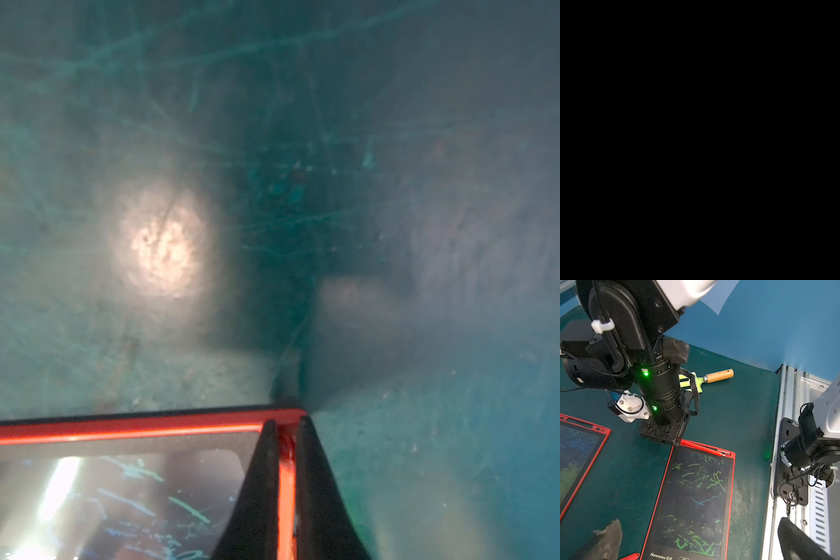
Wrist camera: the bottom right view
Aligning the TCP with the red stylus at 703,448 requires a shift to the right.
